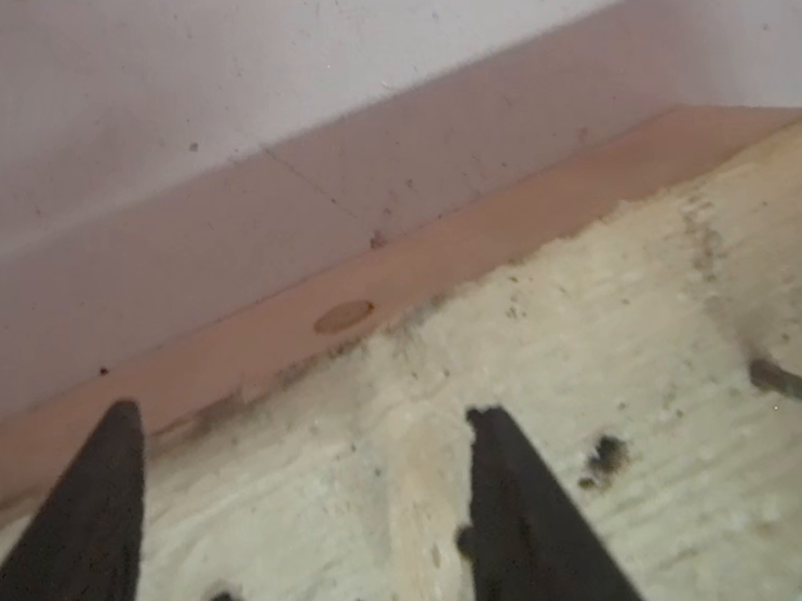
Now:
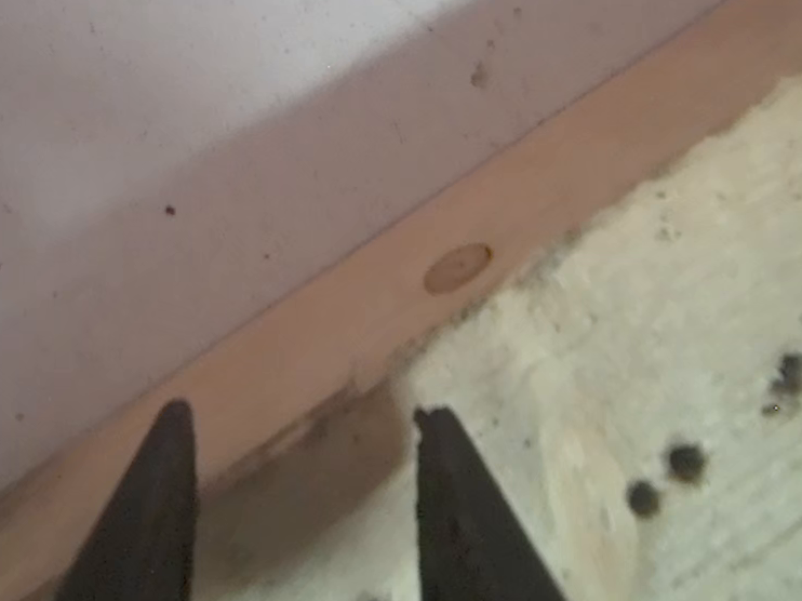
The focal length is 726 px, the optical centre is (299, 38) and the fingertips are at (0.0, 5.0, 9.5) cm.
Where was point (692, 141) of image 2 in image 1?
[544, 240]
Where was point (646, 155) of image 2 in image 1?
[508, 247]
